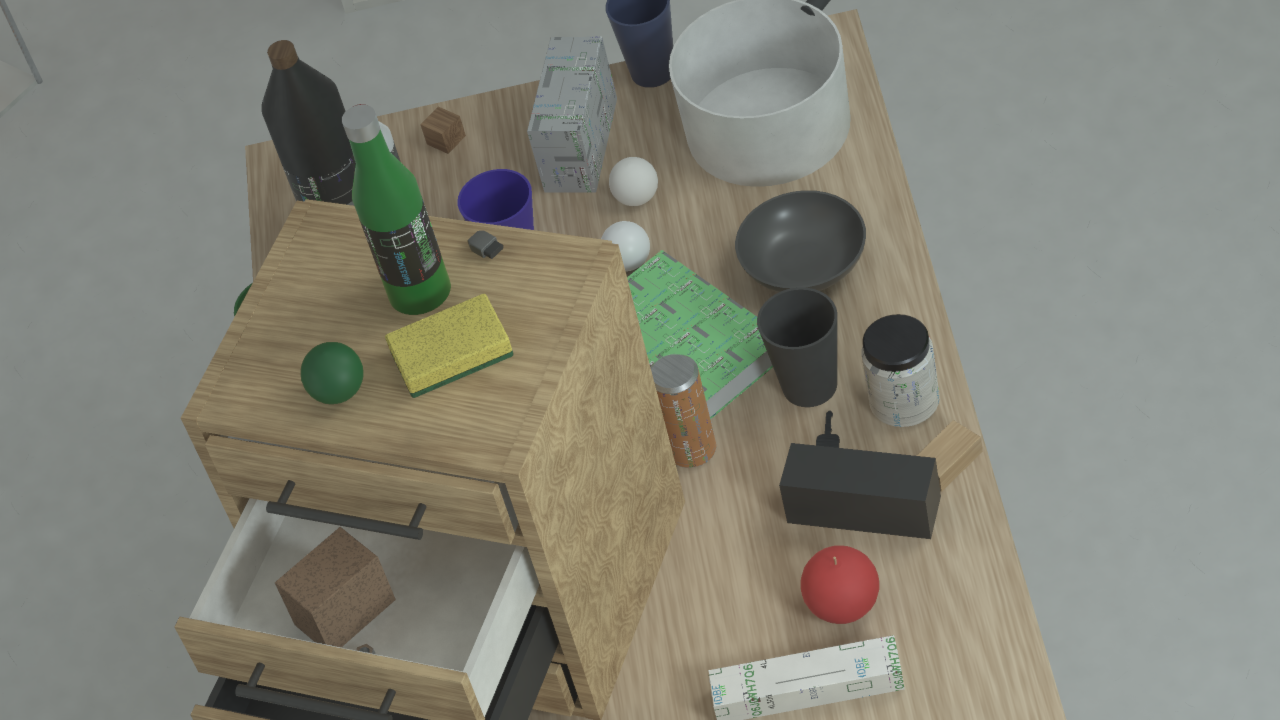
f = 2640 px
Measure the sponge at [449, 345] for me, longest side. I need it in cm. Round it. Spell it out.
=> Ten centimetres.
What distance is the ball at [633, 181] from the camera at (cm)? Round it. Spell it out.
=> Three hundred two centimetres.
